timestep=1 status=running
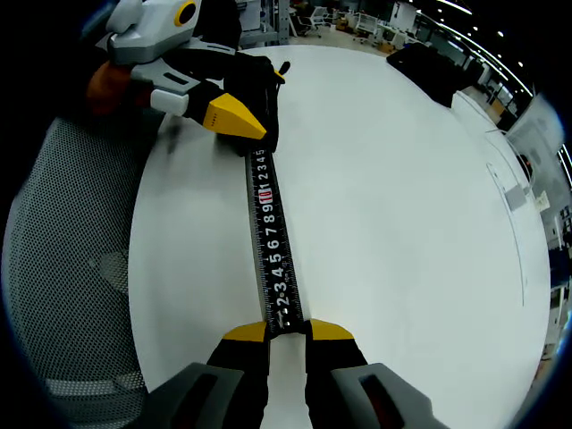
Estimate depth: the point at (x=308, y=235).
I'd say 14.8 cm.

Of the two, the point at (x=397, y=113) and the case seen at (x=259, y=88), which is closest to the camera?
The case seen at (x=259, y=88) is in front.

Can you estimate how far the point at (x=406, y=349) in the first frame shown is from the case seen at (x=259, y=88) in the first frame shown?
25.8 cm or so.

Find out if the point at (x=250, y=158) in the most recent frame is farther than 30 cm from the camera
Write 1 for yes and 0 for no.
0

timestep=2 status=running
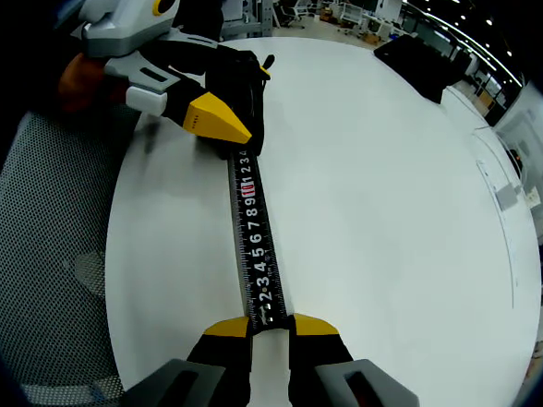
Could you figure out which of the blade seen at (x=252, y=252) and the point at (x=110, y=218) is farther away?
My answer is the point at (x=110, y=218).

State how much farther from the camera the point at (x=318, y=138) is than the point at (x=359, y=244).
4.7 cm.

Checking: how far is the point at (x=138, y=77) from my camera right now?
Roughly 9.9 cm.

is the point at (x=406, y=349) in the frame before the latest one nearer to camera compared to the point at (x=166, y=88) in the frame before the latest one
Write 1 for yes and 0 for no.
0

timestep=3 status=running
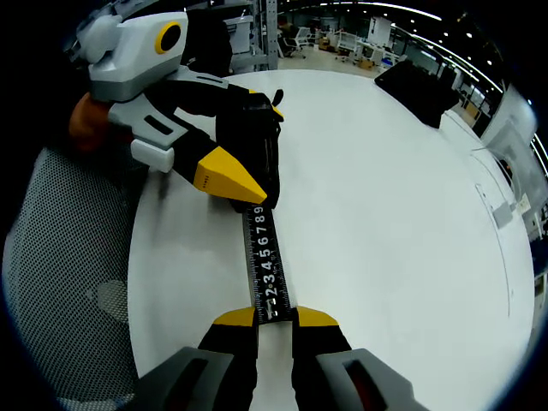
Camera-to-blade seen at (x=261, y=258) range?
Looks like 12.0 cm.

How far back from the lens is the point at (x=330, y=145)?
Around 20.6 cm.

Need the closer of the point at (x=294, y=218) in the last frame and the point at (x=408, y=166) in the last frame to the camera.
It looks like the point at (x=294, y=218) in the last frame is nearer.

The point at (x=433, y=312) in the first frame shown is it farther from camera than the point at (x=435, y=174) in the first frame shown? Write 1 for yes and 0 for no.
0

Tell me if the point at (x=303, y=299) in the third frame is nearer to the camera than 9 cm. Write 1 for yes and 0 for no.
0

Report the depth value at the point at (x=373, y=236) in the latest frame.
Depth: 15.1 cm.

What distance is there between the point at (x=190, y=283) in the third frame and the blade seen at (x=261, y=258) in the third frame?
~6.8 cm

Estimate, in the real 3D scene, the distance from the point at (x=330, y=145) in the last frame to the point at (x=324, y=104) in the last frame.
approx 11.8 cm

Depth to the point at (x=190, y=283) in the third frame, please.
About 13.2 cm from the camera.

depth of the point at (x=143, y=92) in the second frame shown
Estimated at 10.1 cm.

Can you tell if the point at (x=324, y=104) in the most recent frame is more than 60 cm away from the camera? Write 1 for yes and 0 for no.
0

